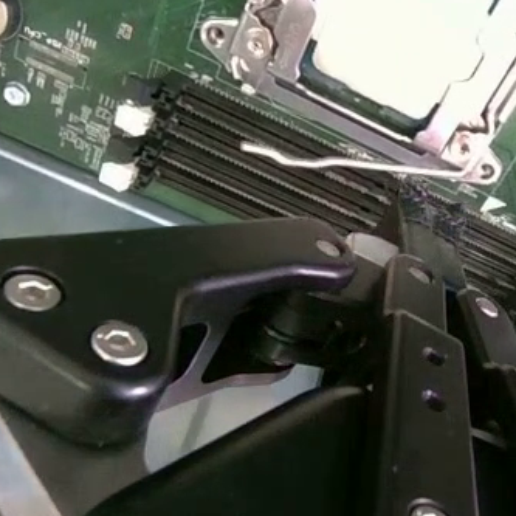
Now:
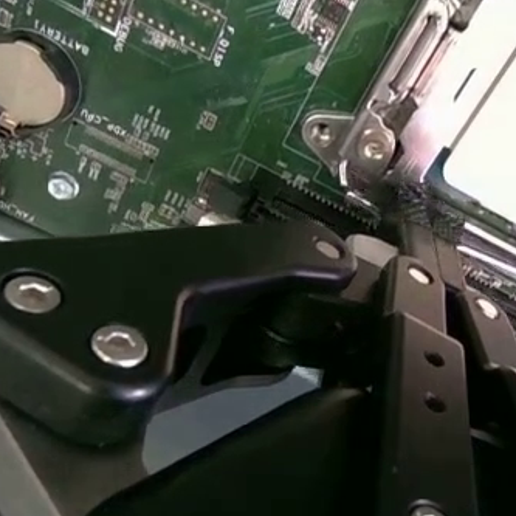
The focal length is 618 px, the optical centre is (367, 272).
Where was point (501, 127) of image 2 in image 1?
[353, 19]
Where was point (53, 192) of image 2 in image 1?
[9, 99]
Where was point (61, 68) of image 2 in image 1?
out of view
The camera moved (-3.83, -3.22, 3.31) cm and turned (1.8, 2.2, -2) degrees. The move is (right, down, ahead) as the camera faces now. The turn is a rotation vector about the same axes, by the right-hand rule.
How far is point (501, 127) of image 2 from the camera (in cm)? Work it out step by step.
In image 1: (353, 19)
Lens distortion: small
With the camera's turn undone = (353, 19) rotated by (-1.8, -2.2, 2) degrees = (338, 40)
Disparity in x = 338 - 501 = -163 px
Pixels from centre = 338 - 367 = -29 px
Depth = (focal length * move right - pixels from centre * move ahead) / disparity = (618 * (-3.83) - (-29) * 3.31) / (-163) = (-2366.94 - (-95.99)) / (-163) = -2270.95 / (-163) = 13.9 cm
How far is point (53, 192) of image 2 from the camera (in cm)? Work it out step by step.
In image 1: (9, 99)
Lens distortion: too large to triangulate
Depth ~ 15.9 cm
